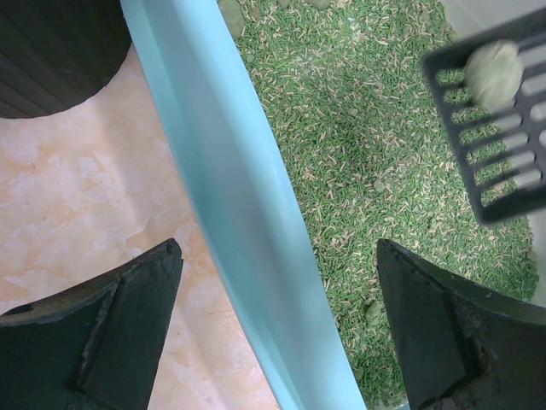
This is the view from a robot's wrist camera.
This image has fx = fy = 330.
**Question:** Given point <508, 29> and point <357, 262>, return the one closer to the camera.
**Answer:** Checking point <508, 29> against point <357, 262>, the one with less depth is point <508, 29>.

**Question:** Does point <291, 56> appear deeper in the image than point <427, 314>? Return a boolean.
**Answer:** True

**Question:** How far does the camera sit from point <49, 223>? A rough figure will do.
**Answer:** The depth at point <49, 223> is 26 centimetres.

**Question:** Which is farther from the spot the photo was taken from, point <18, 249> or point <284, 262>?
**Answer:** Out of point <18, 249> and point <284, 262>, the one further from the camera is point <18, 249>.

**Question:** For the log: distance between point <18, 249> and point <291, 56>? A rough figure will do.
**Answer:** Straight-line distance, point <18, 249> to point <291, 56>: 28 centimetres.

